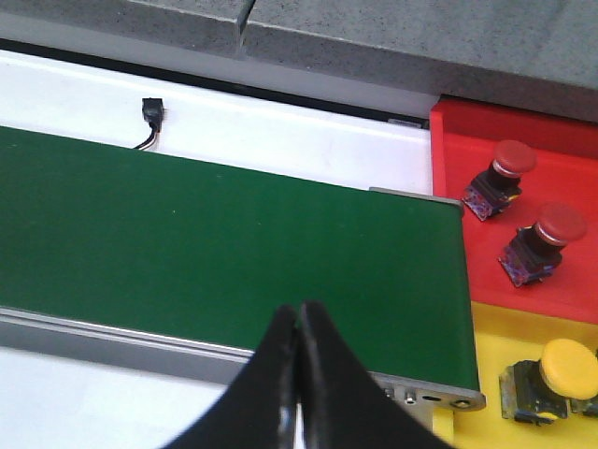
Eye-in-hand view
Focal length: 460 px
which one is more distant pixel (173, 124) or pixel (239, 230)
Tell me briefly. I'd go with pixel (173, 124).
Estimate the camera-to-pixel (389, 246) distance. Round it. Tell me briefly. Estimated at 34cm.
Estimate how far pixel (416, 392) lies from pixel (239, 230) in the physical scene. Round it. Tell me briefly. The distance is about 16cm.
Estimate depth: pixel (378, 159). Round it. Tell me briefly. Estimated at 50cm.
